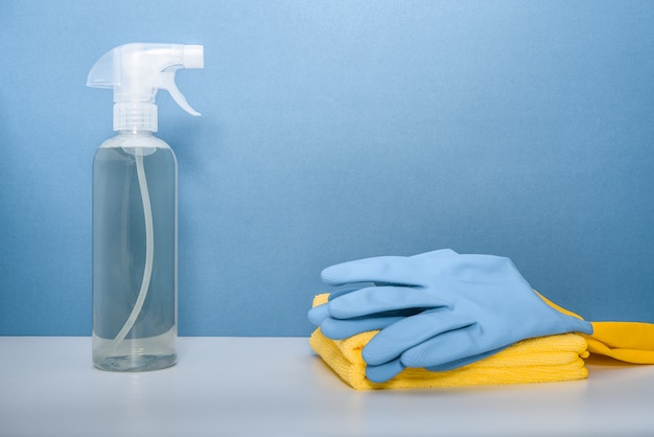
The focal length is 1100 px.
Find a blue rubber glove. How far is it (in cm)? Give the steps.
Pixel: (439, 311)
Edges: (309, 317), (589, 323)
Size in pixels = sqrt((589 - 309)**2 + (323 - 317)**2) = 280 px
Physical size ~ 20.7 cm
Depth = focal length * physical size / size in pixels = 1100 * 20.7 / 280 = 81.3 cm
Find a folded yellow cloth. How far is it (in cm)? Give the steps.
Pixel: (474, 373)
Edges: (311, 346), (585, 367)
Size in pixels = sqrt((585 - 311)**2 + (367 - 346)**2) = 275 px
Physical size ~ 20.6 cm
Depth = focal length * physical size / size in pixels = 1100 * 20.6 / 275 = 82.4 cm
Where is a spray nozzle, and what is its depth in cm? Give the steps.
Pixel: (143, 79)
Edges: (114, 95), (203, 48)
Size in pixels = sqrt((203 - 114)**2 + (95 - 48)**2) = 101 px
Physical size ~ 7.9 cm
Depth = focal length * physical size / size in pixels = 1100 * 7.9 / 101 = 86.0 cm
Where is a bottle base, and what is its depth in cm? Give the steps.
Pixel: (136, 363)
Edges: (93, 364), (176, 361)
Size in pixels = sqrt((176 - 93)**2 + (364 - 361)**2) = 83 px
Physical size ~ 6.4 cm
Depth = focal length * physical size / size in pixels = 1100 * 6.4 / 83 = 84.8 cm
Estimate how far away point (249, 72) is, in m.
0.986
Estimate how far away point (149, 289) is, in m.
0.860
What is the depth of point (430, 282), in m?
0.835
